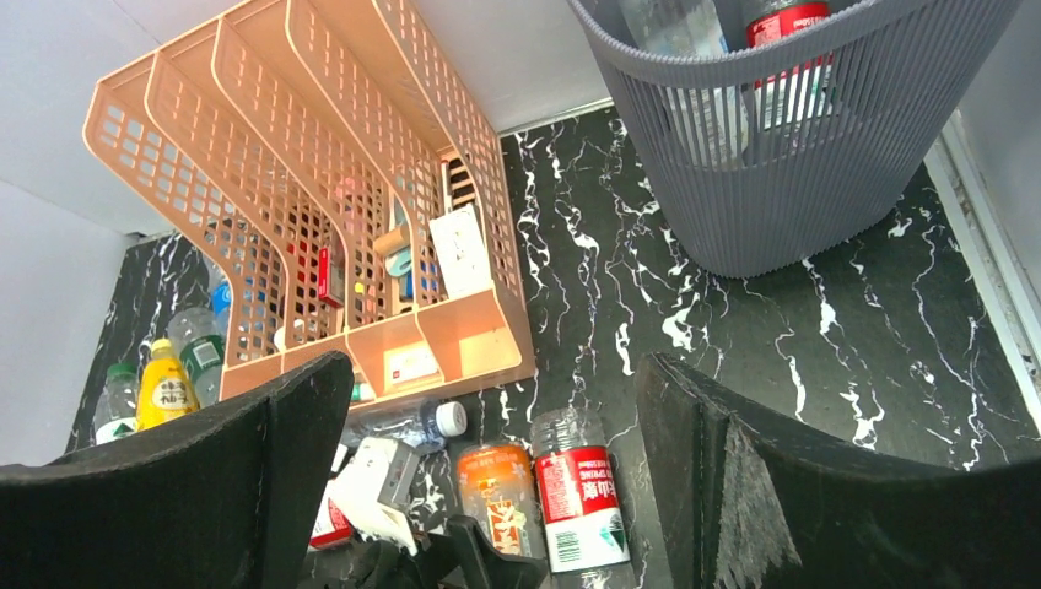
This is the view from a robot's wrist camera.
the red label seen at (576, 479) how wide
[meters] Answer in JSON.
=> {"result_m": 0.060}
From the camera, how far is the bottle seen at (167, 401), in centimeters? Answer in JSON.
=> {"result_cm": 64.1}
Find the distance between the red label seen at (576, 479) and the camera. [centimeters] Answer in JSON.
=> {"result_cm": 42.5}
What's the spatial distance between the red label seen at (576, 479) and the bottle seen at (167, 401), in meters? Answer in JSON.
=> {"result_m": 0.521}
